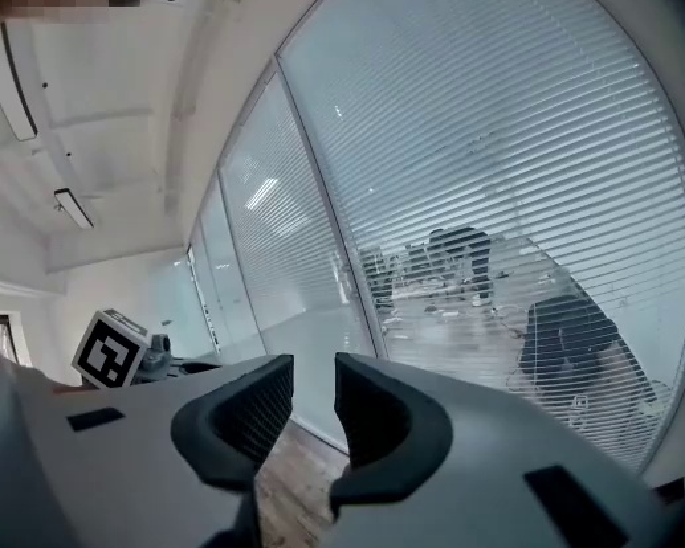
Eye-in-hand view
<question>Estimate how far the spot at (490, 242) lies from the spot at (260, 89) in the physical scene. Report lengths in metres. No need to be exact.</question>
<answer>approximately 1.43 m</answer>
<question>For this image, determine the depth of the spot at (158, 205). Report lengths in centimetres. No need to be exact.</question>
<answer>approximately 287 cm</answer>
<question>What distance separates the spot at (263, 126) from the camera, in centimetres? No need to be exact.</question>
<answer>approximately 93 cm</answer>
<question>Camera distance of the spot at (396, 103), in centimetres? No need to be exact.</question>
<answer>approximately 50 cm</answer>
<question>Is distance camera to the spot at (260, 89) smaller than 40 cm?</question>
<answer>no</answer>
